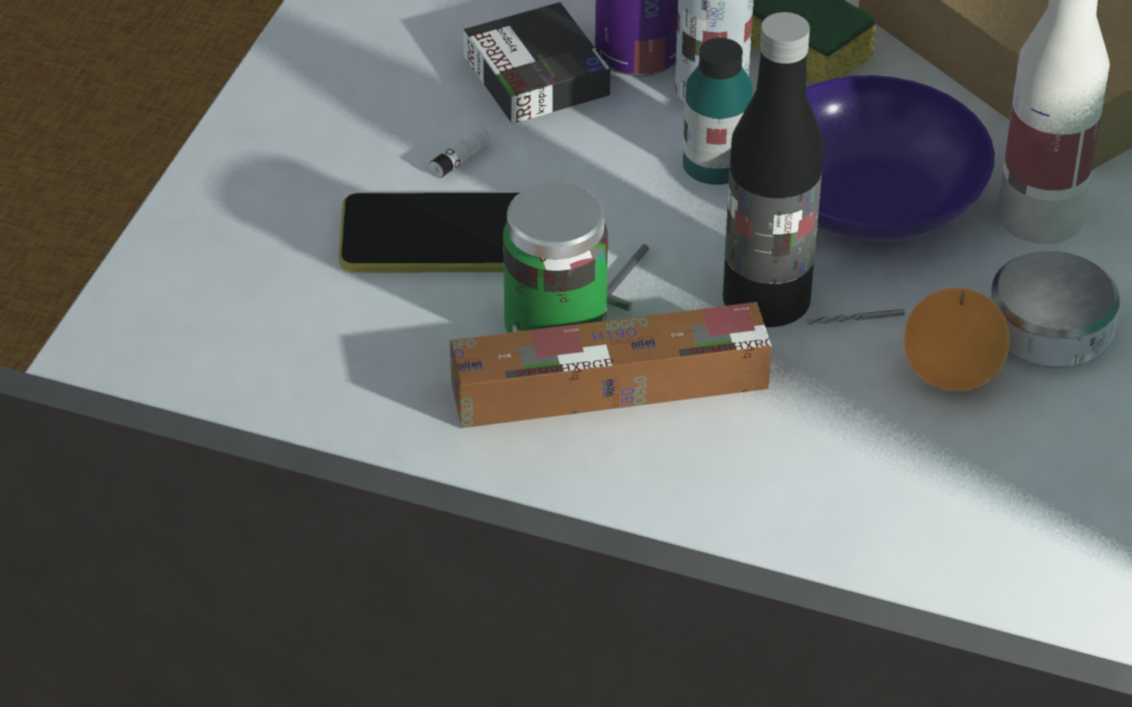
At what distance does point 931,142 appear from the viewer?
2.13m

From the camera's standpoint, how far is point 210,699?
188.0cm

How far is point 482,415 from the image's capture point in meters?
1.94

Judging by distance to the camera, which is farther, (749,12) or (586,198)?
(749,12)

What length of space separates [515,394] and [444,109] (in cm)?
32.5

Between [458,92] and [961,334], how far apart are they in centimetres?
46.2

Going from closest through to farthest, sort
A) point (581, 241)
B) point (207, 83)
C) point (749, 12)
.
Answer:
point (581, 241)
point (749, 12)
point (207, 83)

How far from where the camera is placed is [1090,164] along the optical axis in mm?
2044

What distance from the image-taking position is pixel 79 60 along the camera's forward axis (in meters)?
3.72

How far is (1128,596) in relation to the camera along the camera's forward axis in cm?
184.2

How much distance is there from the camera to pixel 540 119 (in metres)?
2.17

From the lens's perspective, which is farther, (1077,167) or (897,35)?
(897,35)

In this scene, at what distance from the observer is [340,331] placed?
200.9cm

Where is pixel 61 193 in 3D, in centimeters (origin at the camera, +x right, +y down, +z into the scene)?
(-59.7, -19.0, 354.4)

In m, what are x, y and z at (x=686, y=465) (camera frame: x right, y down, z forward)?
(0.077, 0.072, 1.921)

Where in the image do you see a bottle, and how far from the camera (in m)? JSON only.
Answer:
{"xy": [775, 182], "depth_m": 1.924}

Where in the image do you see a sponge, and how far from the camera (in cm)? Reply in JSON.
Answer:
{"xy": [829, 34], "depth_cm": 218.3}

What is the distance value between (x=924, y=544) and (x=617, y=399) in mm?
225

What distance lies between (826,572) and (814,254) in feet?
0.96
